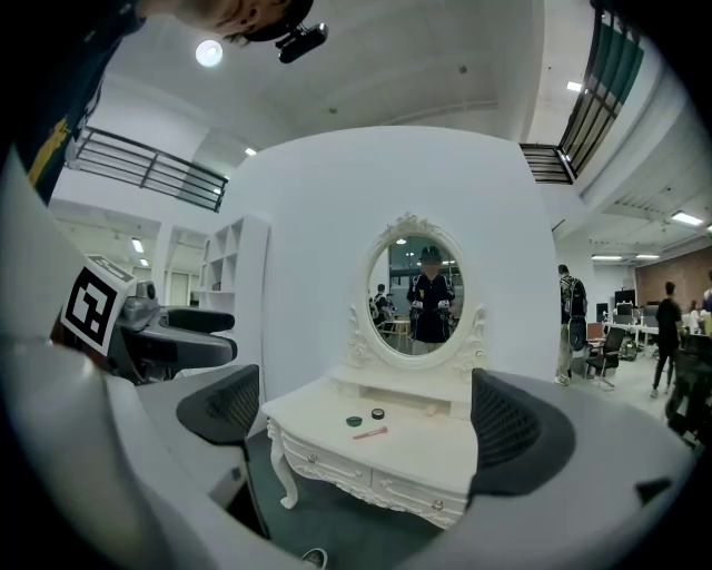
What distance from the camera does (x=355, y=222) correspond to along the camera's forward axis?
960mm

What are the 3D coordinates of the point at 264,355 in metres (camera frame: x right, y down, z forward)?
(-0.851, 0.608, 1.326)

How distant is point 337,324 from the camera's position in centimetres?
97.0

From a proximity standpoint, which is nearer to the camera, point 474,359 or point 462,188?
point 474,359

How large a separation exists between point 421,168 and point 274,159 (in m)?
1.818

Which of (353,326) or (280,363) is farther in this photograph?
(280,363)

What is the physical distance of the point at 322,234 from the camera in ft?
3.560

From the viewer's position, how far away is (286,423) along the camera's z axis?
1.550 feet

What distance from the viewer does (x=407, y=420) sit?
511mm

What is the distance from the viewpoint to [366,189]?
942 millimetres

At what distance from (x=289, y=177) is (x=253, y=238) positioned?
0.682 m

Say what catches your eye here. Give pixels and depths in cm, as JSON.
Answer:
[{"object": "compact", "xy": [353, 420], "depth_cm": 52.2}]

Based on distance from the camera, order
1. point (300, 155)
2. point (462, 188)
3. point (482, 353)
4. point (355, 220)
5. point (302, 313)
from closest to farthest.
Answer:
point (482, 353) < point (462, 188) < point (355, 220) < point (302, 313) < point (300, 155)

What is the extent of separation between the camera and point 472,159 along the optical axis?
667mm

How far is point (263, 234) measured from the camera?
54.14 inches

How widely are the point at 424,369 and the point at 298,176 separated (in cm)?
171.5

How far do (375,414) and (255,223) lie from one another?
1.625 metres

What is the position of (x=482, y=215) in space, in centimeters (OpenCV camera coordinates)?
(57.0, -33.6, 64.4)
